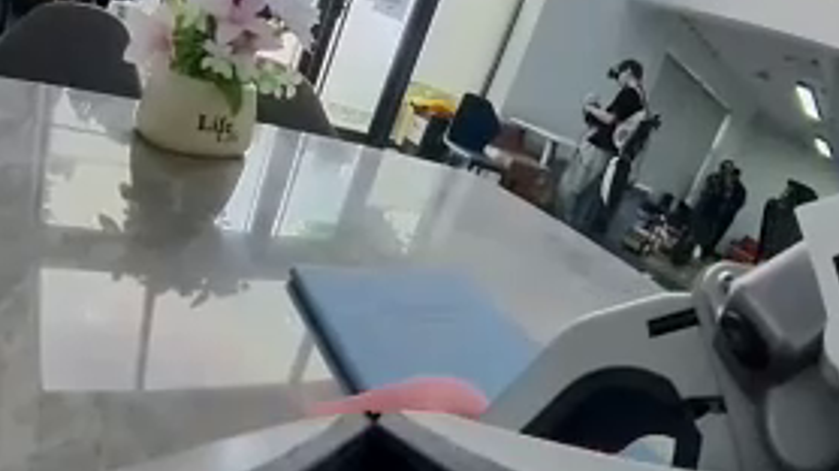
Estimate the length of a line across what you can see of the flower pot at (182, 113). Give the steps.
Physical span: about 11.8 cm
Edges: (139, 103), (251, 130)
Apparent span = sqrt((251 - 139)^2 + (130 - 103)^2) = 115 px
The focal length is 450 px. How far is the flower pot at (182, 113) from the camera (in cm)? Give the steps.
Distance from the camera = focal length * physical span / apparent span = 450 * 11.8 / 115 = 46.2 cm
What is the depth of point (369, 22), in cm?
340.2
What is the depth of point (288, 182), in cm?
47.0
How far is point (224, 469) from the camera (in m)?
0.073
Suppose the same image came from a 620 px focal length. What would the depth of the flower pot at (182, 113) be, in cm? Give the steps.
Distance from the camera = focal length * physical span / apparent span = 620 * 11.8 / 115 = 63.6 cm
